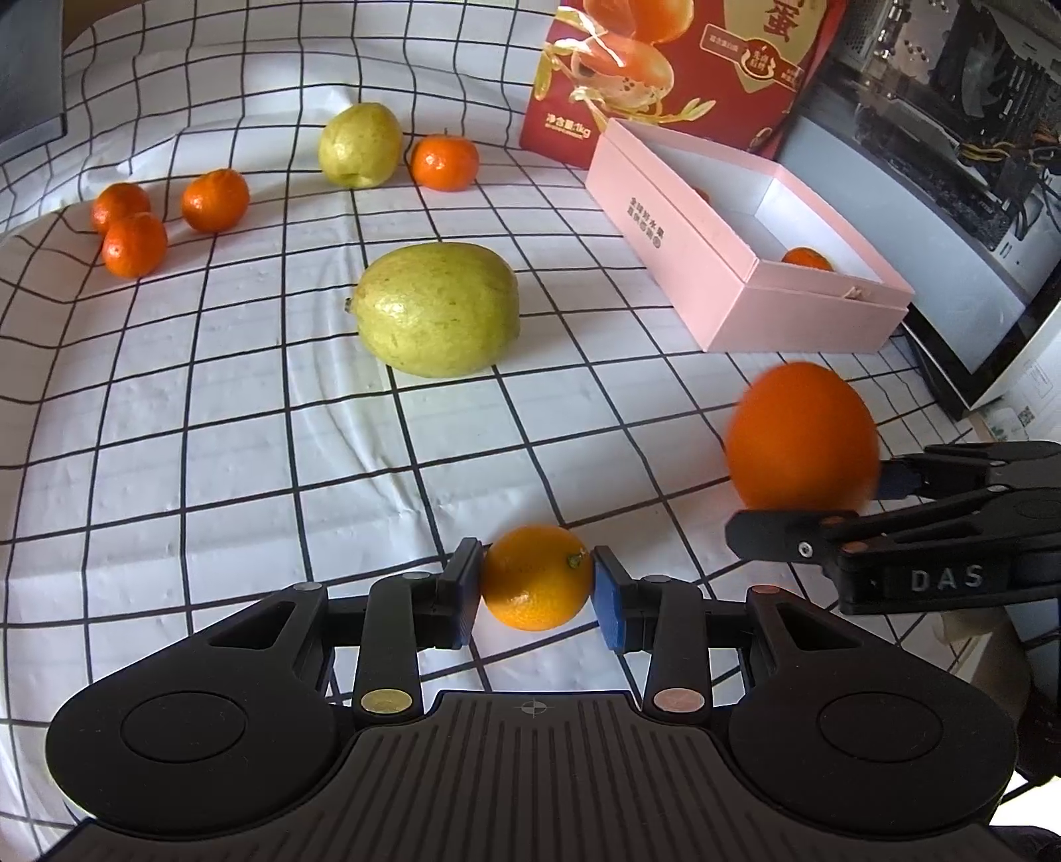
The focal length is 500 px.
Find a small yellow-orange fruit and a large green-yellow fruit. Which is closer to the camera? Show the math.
Small yellow-orange fruit: pixel (536, 576), depth ~ 13.1 cm
Large green-yellow fruit: pixel (439, 309), depth ~ 17.8 cm
Compare the depths: 13.1 < 17.8
Closer: small yellow-orange fruit
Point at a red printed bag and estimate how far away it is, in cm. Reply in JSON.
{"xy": [664, 74], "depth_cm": 32.0}
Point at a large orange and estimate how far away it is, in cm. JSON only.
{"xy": [801, 445], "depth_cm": 17.3}
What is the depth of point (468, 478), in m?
0.192
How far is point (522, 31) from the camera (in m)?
0.344
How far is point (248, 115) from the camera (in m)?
0.272
